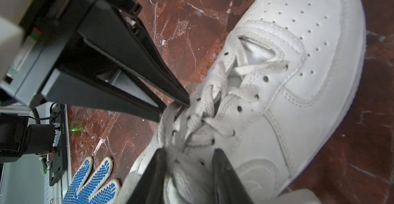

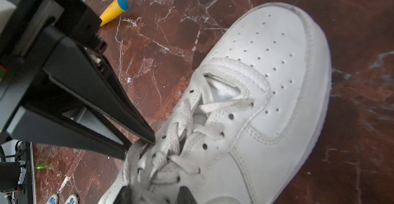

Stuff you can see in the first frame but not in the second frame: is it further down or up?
down
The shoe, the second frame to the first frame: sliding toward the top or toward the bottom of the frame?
toward the top
